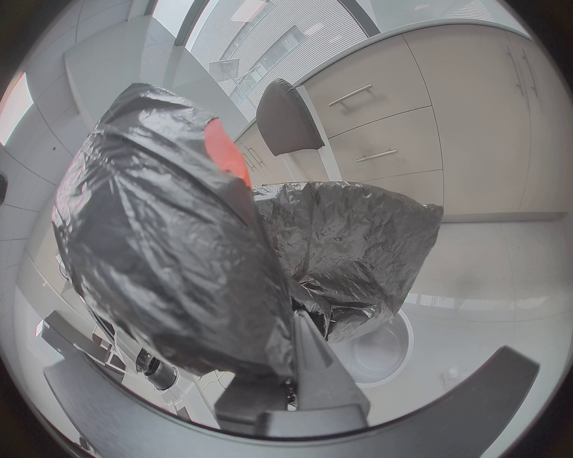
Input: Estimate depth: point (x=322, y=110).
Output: Somewhere near 0.452 meters.
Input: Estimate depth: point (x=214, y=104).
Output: Somewhere near 1.013 meters.
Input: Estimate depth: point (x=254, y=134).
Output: Somewhere near 0.672 meters.
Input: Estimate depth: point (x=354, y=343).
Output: Somewhere near 0.454 meters.
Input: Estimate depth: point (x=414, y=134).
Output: Somewhere near 0.349 meters.
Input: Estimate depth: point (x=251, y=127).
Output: Somewhere near 0.649 meters.
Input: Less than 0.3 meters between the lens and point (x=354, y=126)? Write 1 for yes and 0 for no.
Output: 0
